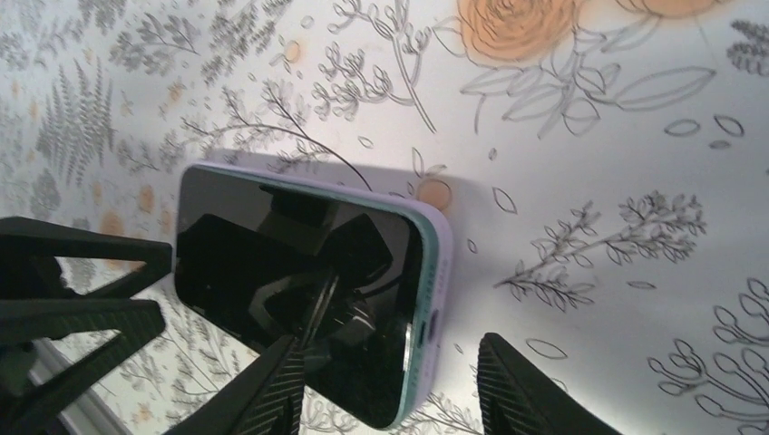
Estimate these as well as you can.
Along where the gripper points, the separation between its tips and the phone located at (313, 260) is 46 millimetres.
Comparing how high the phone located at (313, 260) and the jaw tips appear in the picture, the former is higher.
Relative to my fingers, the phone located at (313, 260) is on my left.
